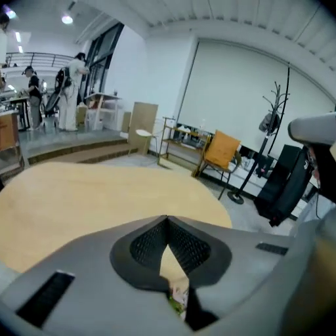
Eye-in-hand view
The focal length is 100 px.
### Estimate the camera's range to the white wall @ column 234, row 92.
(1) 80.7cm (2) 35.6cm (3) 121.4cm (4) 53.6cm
3

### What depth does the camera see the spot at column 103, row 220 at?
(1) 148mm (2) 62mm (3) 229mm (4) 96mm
3

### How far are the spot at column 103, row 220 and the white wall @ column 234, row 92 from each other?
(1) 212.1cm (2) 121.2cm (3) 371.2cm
1

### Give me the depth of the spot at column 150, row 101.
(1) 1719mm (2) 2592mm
1

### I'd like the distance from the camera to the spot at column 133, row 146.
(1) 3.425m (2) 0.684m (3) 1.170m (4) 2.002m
4

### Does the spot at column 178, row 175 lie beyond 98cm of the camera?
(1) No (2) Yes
1

